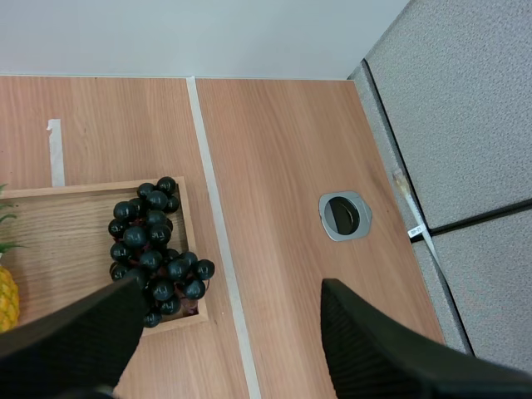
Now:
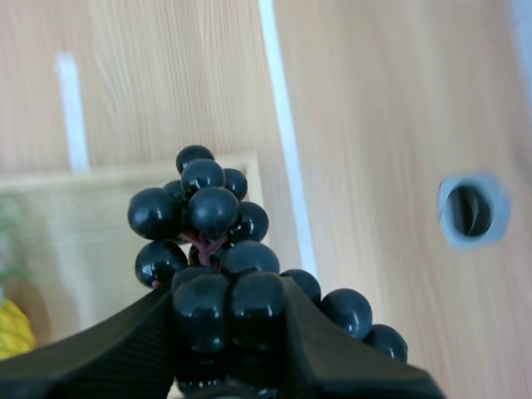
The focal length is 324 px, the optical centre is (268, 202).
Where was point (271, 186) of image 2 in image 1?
[196, 200]
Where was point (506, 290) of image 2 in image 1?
[375, 271]
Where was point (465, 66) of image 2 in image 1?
[329, 124]
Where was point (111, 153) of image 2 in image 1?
[82, 178]
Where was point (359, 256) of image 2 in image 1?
[263, 247]
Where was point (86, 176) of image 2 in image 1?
[65, 189]
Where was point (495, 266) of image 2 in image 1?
[366, 254]
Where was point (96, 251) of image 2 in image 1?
[67, 242]
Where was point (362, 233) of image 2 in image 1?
[264, 231]
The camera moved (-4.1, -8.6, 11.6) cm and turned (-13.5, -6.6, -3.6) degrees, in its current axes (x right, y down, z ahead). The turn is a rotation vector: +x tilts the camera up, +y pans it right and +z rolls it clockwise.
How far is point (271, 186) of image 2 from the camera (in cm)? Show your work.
Match in image 1: (196, 200)
Lens distortion: small
Without the rotation = (196, 200) rotated by (13.5, 6.6, 3.6) degrees = (236, 119)
Parallax in y = 119 - 186 = -67 px
Pixels from centre = 119 - 202 = -83 px
Depth = (focal length · move down - pixels from centre · move ahead) / parallax = (324 · (-8.6) - (-83) · 11.6) / (-67) = (-2786.4 - (-962.8)) / (-67) = -1823.6 / (-67) = 27.2 cm
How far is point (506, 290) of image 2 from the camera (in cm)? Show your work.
Match in image 1: (375, 271)
Lens distortion: small
Without the rotation = (375, 271) rotated by (13.5, 6.6, 3.6) degrees = (413, 203)
Parallax in x = 413 - 506 = -93 px
Pixels from centre = 413 - 268 = 145 px
Depth = (focal length · move right - pixels from centre · move ahead) / parallax = (324 · (-4.1) - 145 · 11.6) / (-93) = (-1328.4 - 1682) / (-93) = -3010.4 / (-93) = 32.4 cm
